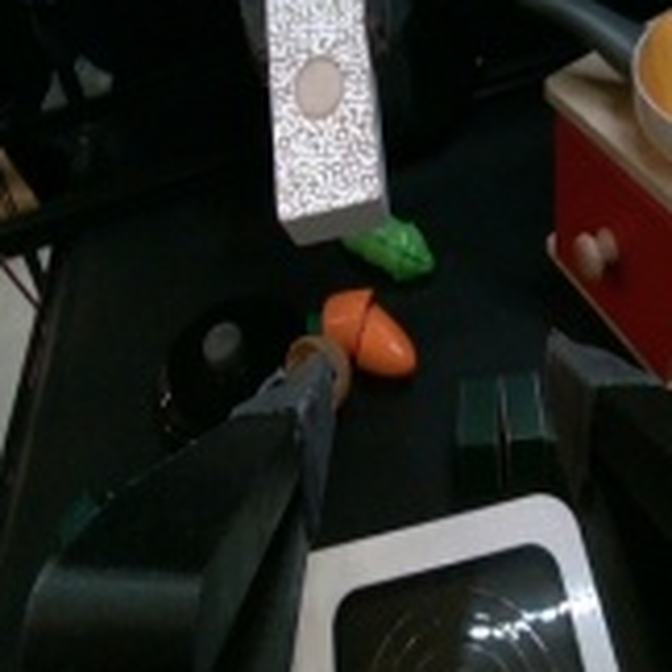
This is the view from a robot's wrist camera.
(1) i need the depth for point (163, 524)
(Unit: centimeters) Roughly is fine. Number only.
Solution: 9
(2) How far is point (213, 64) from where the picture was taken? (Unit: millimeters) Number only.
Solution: 778
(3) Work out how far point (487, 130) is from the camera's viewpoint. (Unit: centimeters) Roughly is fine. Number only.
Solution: 59
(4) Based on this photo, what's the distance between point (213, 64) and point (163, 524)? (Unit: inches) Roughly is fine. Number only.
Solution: 29
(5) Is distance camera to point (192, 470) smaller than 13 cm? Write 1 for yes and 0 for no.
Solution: 1
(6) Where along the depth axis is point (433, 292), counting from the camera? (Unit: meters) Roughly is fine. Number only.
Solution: 0.48
